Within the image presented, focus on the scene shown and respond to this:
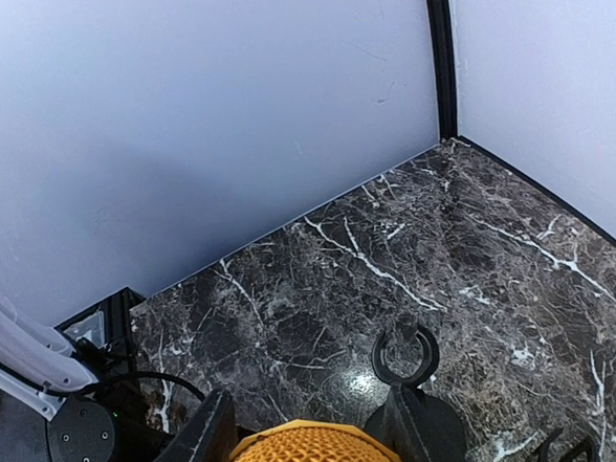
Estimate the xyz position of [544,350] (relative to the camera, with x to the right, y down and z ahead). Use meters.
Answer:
(0.281, 0.144, 0.348)

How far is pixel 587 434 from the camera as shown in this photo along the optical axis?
0.865ft

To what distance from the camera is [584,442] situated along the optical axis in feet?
0.471

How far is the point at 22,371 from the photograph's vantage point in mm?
203

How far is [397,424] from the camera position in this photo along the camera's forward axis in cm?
8.0

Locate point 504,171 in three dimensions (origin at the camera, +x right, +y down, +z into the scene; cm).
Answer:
(34.9, -10.5, 56.8)

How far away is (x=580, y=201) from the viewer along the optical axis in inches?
18.43

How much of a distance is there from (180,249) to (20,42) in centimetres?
43.8

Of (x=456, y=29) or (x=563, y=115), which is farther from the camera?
(x=456, y=29)

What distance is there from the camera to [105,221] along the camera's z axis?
1.725ft

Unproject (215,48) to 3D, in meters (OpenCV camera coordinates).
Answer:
(-0.131, -0.257, 0.452)

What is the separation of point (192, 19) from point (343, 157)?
364 mm

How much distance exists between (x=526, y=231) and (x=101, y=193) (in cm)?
65.5

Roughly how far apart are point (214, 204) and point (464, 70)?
523 millimetres

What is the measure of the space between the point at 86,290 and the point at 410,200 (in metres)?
0.606

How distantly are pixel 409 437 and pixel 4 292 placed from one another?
0.728m

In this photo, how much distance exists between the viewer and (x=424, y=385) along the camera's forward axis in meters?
0.370

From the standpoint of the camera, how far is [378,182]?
0.632 meters

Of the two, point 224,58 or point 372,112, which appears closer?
point 224,58

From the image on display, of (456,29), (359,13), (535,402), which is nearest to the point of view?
(535,402)

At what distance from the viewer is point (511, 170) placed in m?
0.567

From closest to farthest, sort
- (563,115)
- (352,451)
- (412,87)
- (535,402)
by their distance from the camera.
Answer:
(352,451), (535,402), (563,115), (412,87)

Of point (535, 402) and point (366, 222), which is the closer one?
point (535, 402)
